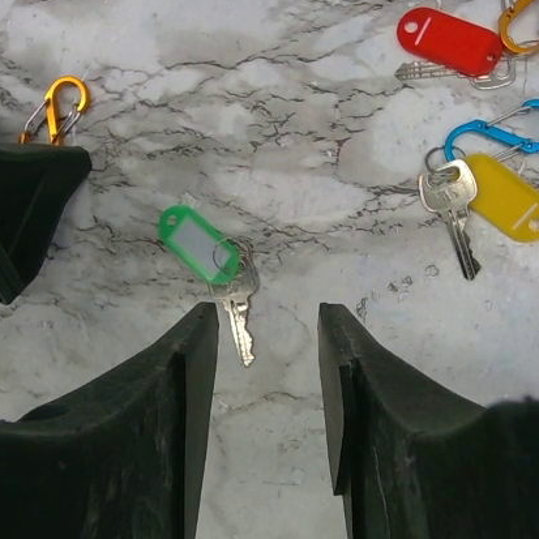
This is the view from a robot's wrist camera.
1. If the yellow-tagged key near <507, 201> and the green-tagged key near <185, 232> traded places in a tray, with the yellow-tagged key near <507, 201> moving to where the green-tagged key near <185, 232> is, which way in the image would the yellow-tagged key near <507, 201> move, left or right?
Left
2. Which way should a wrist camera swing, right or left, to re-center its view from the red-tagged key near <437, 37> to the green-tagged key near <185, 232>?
Left
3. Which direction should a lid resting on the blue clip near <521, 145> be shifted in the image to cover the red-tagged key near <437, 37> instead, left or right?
Left
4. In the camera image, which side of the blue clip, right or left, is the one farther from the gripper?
Right
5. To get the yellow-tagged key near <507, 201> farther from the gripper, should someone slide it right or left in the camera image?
Right
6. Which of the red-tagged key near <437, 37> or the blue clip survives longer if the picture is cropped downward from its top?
The blue clip
